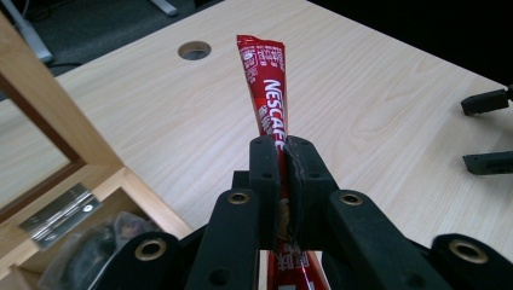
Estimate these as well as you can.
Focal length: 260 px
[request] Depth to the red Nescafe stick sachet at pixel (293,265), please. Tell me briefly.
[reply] Estimated at 3.4 in.
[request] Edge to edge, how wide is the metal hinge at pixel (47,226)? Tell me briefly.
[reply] Looks like 0.8 in.
